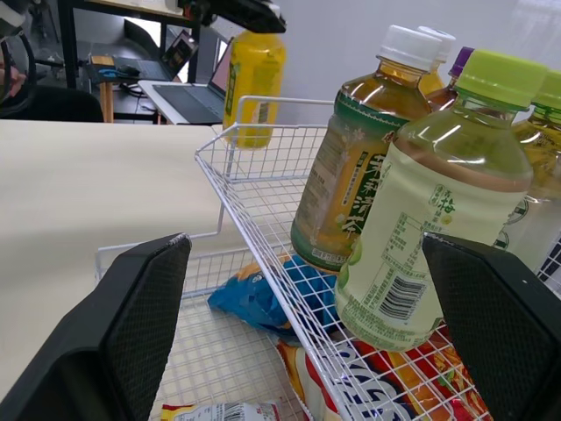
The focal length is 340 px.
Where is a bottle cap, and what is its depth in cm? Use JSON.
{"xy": [414, 48], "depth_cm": 16.9}
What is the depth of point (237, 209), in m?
0.25
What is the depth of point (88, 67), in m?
1.50
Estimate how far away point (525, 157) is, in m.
0.14
